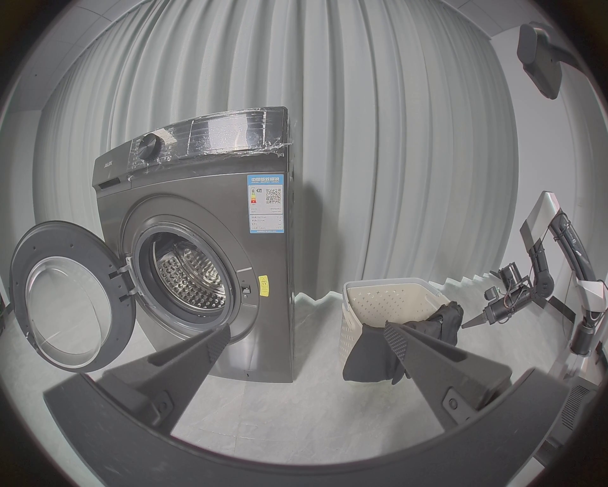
[request] Of the two, point <326, 290> and point <281, 223>, which one is farther back?
[reply] point <326, 290>
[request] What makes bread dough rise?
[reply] Gas produced by yeast
[request] What is the distance between the camera and the laundry basket at <393, 298> (mm)? Leave out the unit.
[reply] 658
[request] Now determine: point <233, 117> or point <448, 253>, which is farther from the camera?
[reply] point <448, 253>
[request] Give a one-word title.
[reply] Laundry
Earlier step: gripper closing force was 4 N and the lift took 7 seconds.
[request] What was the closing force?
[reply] 4 N
[request] Which is the more faraway one, the washing machine at <210, 208> or the dark clothes at <367, 356>?
[reply] dark clothes
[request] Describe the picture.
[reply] A gripper's jaws point toward a dark front-loading appliance with its round door open, beside a light basket with black fabric draped over it and in front of a pale curtain.
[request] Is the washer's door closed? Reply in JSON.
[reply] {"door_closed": false, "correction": "The washer's door is open."}
